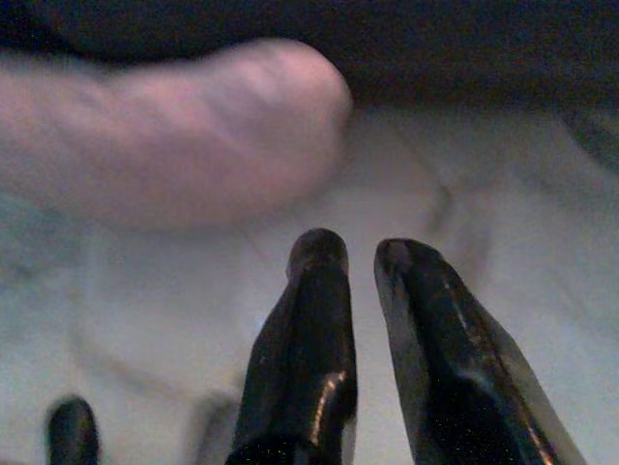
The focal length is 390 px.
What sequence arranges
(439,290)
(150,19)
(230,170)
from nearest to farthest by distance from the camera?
(439,290), (150,19), (230,170)

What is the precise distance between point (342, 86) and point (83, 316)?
1.788 feet

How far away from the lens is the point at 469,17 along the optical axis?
359mm

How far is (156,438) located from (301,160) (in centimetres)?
48.4

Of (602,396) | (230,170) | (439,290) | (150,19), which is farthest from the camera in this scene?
(602,396)

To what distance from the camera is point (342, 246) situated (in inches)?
3.90

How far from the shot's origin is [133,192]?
412mm

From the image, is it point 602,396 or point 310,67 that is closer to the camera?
point 310,67

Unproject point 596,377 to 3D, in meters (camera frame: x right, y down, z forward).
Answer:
(0.440, 0.229, 0.599)

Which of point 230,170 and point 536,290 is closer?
point 230,170

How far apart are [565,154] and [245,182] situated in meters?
0.631

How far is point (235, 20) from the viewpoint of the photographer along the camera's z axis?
343 mm

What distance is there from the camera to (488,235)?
0.654 meters

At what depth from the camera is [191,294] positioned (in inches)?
24.83

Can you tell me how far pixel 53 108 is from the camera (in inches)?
13.57

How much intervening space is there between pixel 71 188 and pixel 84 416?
1.292 ft

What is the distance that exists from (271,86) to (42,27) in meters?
0.211

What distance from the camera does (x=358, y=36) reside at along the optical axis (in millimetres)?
375

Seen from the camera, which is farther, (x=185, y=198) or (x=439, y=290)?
(x=185, y=198)

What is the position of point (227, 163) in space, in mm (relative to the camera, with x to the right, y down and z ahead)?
(-85, -67, 396)

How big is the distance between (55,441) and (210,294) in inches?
12.06

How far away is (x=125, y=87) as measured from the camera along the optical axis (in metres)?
0.346

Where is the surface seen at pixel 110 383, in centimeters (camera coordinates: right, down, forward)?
(-31.6, 24.3, 60.9)
